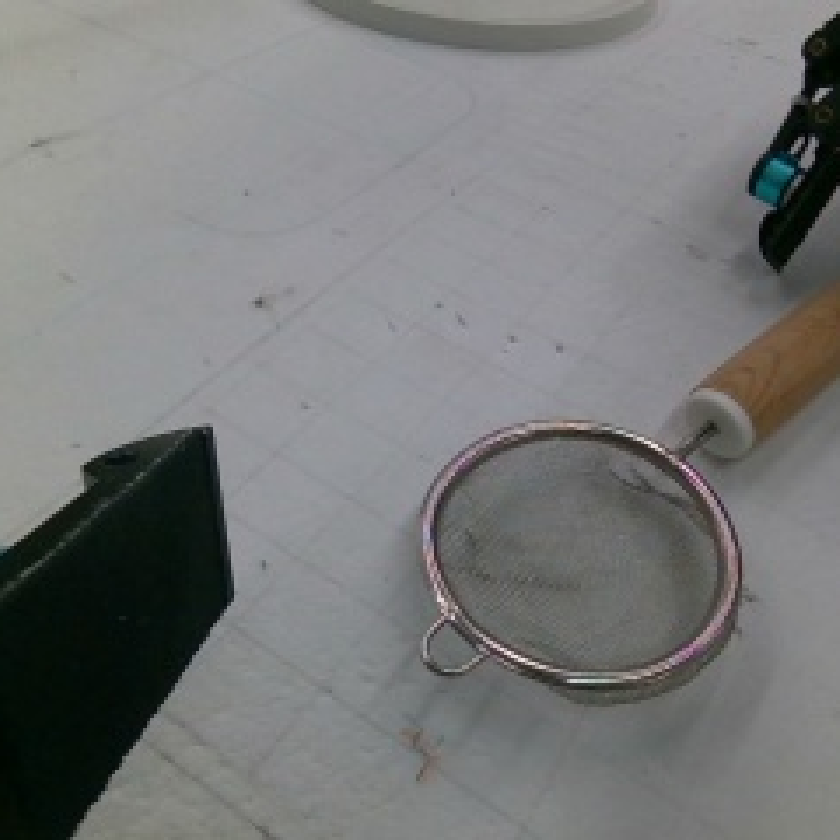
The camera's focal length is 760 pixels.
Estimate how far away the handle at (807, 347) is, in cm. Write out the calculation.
Physical size ≈ 2.2 cm
Edges: (785, 319), (833, 379)
Apparent size = √((833 − 785)² + (379 − 319)²) = 77 px
Depth = focal length × physical size / apparent size = 760 × 2.2 / 77 = 21.7 cm
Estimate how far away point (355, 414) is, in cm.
20.1
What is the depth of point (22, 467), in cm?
17.7
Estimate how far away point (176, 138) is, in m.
0.28
